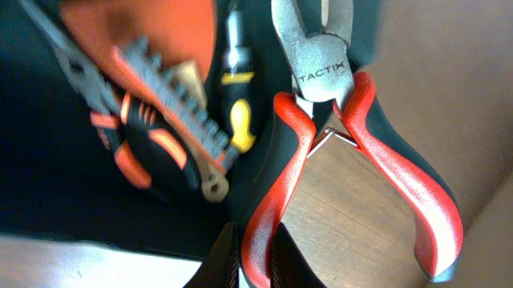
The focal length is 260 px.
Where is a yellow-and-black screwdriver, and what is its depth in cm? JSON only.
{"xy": [243, 117], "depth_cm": 21.4}
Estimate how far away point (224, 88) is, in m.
0.211
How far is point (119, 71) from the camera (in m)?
0.175
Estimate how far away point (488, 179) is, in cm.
60.7
